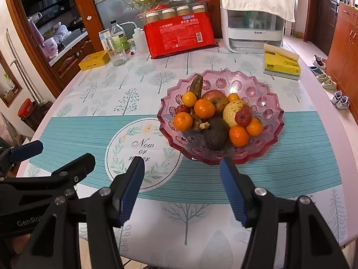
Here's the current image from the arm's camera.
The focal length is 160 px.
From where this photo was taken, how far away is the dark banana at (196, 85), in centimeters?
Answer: 37.6 cm
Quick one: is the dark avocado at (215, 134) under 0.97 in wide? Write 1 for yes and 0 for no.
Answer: 0
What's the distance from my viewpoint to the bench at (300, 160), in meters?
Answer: 0.287 m
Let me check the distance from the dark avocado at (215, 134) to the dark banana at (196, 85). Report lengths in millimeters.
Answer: 130 mm
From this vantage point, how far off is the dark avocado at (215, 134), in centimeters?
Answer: 30.7 cm
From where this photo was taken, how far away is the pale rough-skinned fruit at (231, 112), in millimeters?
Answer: 334 mm
